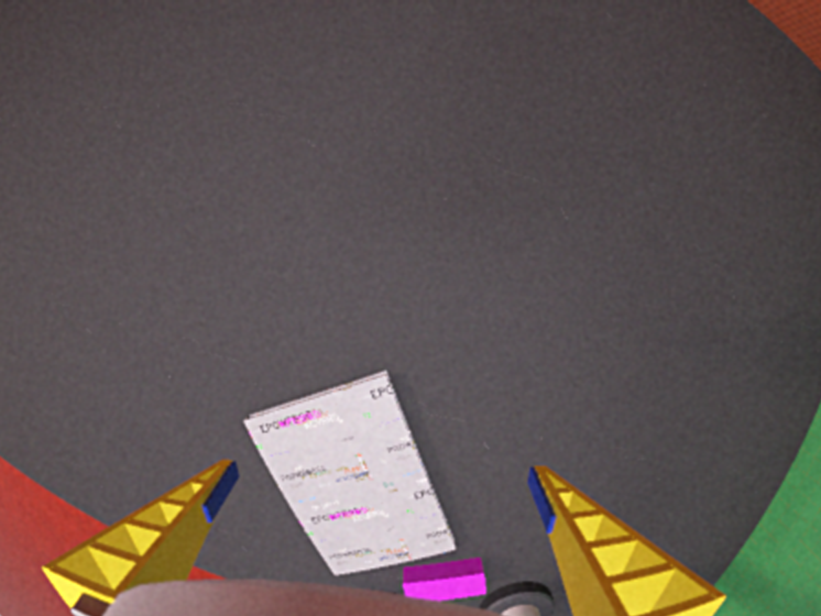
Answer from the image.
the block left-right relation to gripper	Right.
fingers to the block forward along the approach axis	163 mm.
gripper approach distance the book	181 mm.
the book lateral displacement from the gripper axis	Left 41 mm.
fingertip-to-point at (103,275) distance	351 mm.
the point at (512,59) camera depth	243 mm.
